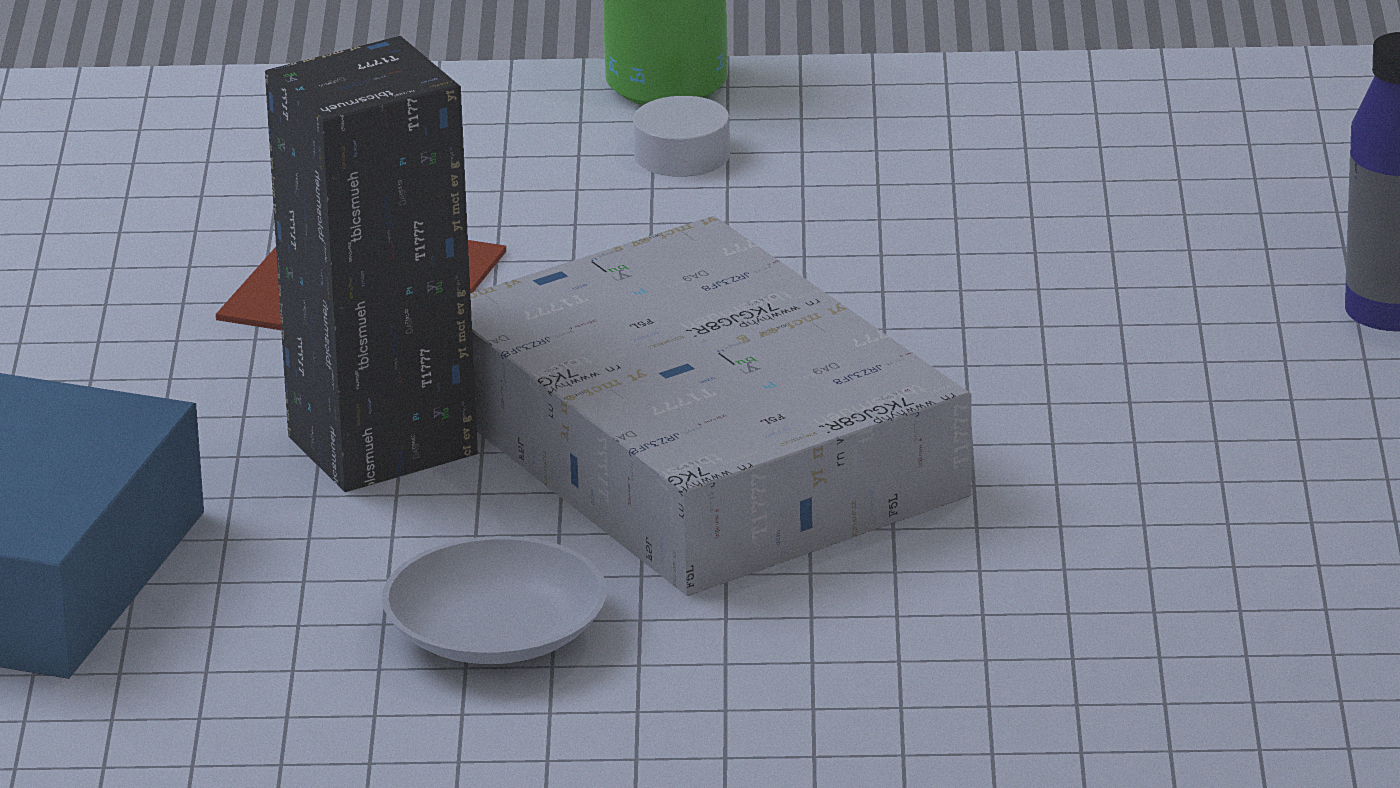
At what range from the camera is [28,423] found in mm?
2667

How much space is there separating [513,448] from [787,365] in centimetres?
13.5

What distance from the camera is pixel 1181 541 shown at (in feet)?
8.756

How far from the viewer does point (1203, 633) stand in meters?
2.600

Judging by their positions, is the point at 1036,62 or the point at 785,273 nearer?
the point at 785,273

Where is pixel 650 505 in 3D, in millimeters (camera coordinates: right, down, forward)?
(-22, 49, 2640)

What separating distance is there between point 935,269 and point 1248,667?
15.35 inches

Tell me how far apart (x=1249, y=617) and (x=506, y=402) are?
0.363m

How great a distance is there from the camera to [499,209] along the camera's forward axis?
116.71 inches

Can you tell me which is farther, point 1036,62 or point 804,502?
point 1036,62

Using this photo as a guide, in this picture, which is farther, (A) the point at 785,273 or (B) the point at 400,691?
(A) the point at 785,273

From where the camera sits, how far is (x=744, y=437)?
2649 mm

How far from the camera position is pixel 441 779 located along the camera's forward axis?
98.87 inches

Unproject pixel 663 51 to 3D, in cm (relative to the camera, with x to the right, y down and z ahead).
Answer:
(-1.9, -17.4, 303.7)

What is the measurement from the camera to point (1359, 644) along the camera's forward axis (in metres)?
2.589

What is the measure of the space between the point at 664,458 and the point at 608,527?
62mm

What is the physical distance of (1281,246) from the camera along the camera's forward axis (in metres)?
2.912
